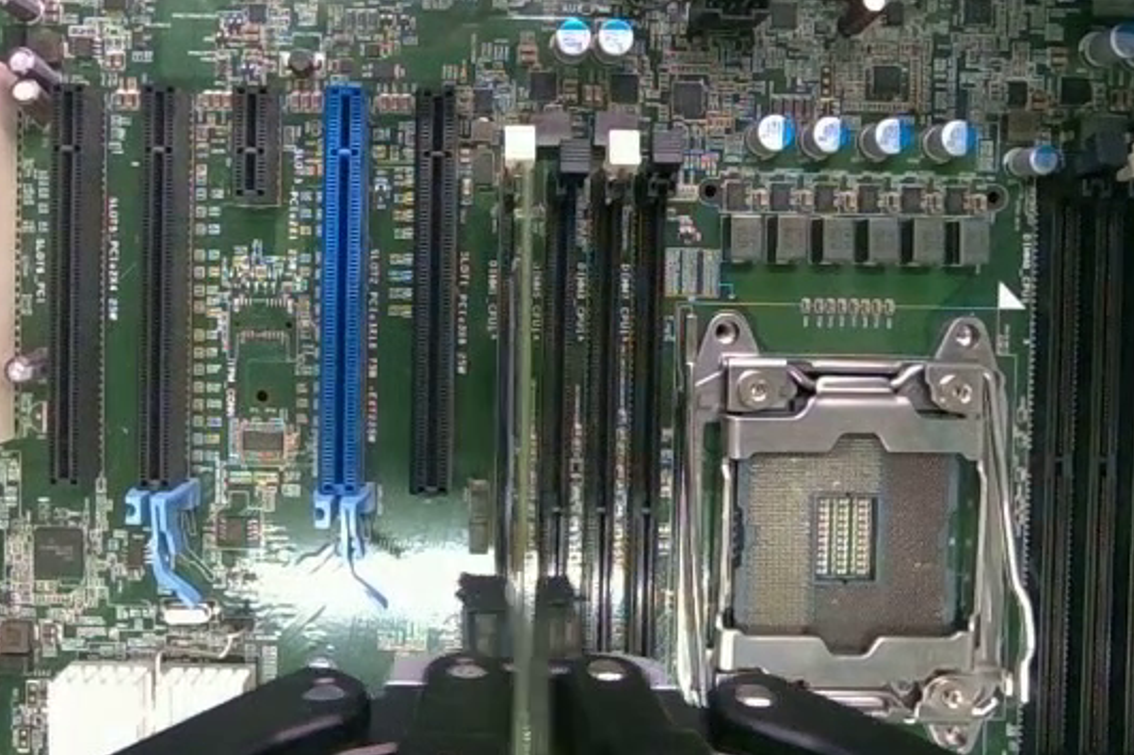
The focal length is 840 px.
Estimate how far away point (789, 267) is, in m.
0.194
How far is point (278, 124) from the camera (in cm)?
19.3
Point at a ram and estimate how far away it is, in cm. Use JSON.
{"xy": [521, 408], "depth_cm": 19.3}
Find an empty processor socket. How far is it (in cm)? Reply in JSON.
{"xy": [845, 519], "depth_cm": 19.3}
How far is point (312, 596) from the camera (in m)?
0.195
